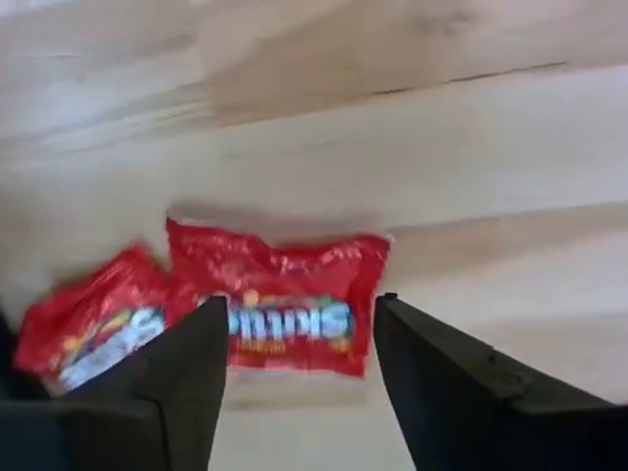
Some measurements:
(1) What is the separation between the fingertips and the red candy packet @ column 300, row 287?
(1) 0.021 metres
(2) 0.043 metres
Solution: (2)
